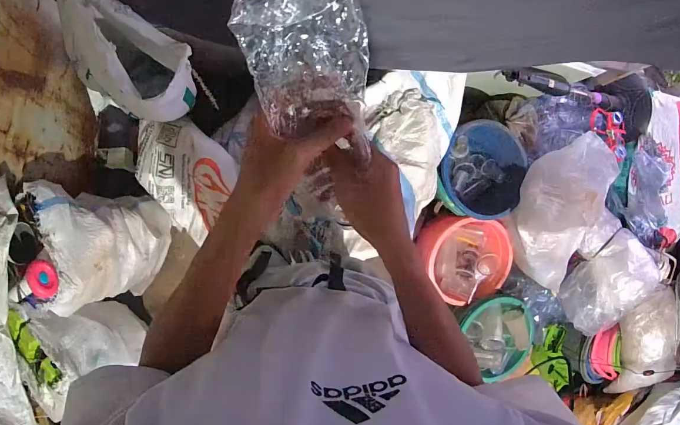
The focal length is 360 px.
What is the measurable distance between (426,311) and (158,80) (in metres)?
1.17

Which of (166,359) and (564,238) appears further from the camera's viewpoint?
(564,238)

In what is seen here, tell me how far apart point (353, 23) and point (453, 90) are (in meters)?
0.84

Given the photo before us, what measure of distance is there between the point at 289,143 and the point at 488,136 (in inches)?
44.43

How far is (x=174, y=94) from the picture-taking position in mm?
712

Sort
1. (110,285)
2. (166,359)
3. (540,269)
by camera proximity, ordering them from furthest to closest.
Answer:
(540,269) → (110,285) → (166,359)

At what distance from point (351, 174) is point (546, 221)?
3.208 feet

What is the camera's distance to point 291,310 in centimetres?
42.5

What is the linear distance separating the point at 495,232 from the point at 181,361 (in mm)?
1223

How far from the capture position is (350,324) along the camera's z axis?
0.38 meters

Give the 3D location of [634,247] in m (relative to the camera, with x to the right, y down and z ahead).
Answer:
(1.206, 0.203, 1.127)

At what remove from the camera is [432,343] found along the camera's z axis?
0.41 metres

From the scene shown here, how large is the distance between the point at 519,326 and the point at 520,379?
102.4cm

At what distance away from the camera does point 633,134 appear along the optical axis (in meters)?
1.41

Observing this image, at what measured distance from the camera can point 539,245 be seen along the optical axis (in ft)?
3.61

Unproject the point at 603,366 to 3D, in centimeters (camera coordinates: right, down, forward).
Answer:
(118.2, 78.0, 123.2)

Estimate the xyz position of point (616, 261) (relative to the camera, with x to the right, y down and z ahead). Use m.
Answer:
(1.113, 0.251, 1.154)

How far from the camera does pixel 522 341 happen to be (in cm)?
125.4

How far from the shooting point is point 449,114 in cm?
105.5

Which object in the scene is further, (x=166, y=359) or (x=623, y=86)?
(x=623, y=86)

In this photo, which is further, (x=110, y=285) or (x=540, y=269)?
(x=540, y=269)

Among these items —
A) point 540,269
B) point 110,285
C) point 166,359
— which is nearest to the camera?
point 166,359

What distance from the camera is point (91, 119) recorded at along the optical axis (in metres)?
1.16
